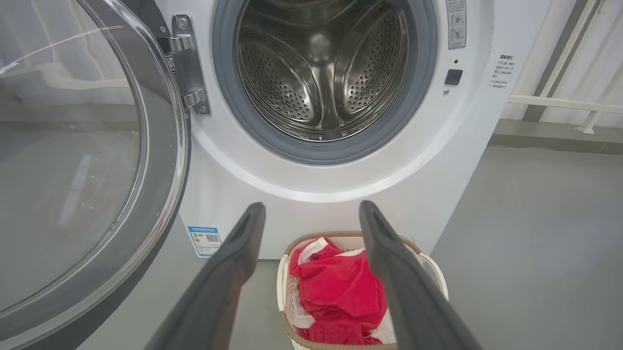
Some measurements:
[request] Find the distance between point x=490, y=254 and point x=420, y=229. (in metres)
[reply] 0.457 m
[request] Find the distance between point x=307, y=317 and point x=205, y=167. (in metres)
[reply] 0.372 m
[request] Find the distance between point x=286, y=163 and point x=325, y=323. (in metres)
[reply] 0.331 m
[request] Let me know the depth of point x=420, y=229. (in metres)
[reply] 0.533 m
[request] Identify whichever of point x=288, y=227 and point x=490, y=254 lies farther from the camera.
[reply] point x=490, y=254
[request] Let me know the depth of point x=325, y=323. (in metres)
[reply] 0.456 m
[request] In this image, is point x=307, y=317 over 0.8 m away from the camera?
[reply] no
